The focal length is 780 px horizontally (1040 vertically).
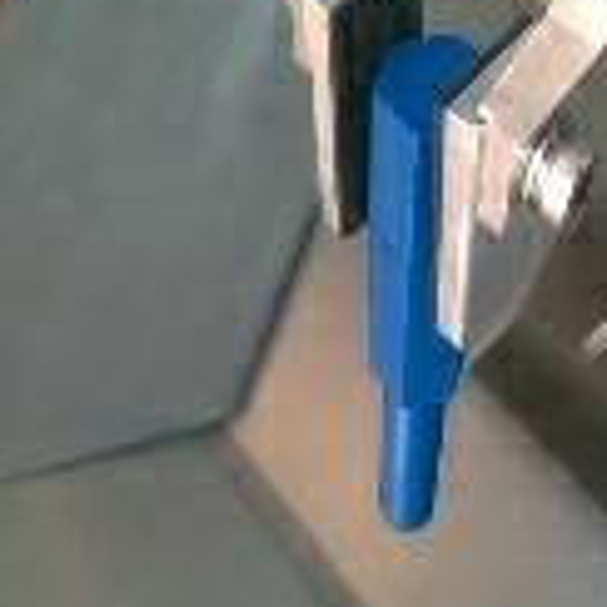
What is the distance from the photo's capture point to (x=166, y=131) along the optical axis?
19.48 inches

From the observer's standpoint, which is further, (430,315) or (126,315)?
(126,315)

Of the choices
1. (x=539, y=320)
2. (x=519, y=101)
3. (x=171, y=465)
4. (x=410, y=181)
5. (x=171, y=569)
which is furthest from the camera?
(x=171, y=465)

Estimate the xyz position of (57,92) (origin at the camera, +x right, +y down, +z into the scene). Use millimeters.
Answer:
(-144, -93, 486)

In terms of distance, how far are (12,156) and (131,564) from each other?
0.672ft

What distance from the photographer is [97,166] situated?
1.635ft

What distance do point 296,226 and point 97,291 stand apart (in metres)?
0.13

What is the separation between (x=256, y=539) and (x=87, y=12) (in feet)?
0.86

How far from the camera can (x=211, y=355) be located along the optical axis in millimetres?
534

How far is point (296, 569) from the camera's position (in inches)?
19.62

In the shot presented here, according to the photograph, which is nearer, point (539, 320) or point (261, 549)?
point (539, 320)

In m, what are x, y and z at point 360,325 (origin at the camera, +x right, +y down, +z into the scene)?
(0.037, 0.011, 0.489)

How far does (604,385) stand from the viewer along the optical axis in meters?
0.39

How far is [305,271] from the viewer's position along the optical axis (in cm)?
51.9

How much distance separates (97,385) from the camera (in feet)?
1.76

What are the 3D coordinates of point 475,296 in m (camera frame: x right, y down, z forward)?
(0.029, -0.001, 0.131)

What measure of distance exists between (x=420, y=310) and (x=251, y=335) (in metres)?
0.39

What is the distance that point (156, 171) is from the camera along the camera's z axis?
50.0cm

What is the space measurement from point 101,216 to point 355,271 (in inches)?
6.35

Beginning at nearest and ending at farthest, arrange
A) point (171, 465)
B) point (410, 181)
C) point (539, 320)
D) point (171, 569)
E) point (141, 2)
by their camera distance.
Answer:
point (410, 181) → point (539, 320) → point (141, 2) → point (171, 569) → point (171, 465)

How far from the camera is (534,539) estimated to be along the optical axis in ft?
1.35

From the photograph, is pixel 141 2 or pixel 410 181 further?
pixel 141 2

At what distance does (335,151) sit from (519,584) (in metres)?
0.33
